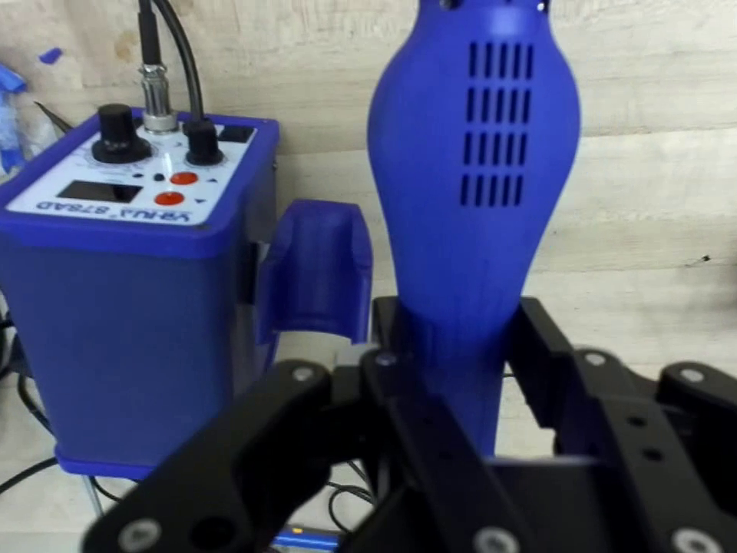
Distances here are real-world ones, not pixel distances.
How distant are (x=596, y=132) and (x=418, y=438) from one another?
280mm

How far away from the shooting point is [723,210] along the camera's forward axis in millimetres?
344

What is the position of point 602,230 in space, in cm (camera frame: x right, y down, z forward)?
(14.5, -2.9, 35.4)

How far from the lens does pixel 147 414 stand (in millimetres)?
261

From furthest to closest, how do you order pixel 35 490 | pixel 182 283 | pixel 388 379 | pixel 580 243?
pixel 35 490, pixel 580 243, pixel 182 283, pixel 388 379

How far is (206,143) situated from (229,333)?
0.090 metres

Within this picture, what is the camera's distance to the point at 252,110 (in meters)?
0.320

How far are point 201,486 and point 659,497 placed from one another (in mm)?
66

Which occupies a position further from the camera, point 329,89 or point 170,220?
point 329,89

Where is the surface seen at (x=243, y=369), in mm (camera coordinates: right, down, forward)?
(-61, 46, 275)

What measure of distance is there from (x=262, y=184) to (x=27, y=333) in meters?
0.126

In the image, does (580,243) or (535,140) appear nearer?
(535,140)

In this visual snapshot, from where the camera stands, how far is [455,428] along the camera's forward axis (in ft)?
0.313

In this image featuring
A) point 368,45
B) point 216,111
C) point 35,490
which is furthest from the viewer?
point 35,490

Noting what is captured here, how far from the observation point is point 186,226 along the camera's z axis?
0.702ft

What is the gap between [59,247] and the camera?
0.692ft

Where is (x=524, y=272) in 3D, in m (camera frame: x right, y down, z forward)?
(0.042, -0.001, 0.153)

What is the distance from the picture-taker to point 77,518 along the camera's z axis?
20.99 inches

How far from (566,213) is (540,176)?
230mm

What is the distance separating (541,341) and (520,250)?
0.077ft

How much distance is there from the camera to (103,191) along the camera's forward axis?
0.236 metres

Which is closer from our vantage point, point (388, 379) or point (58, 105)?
point (388, 379)

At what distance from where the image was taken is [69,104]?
12.67 inches
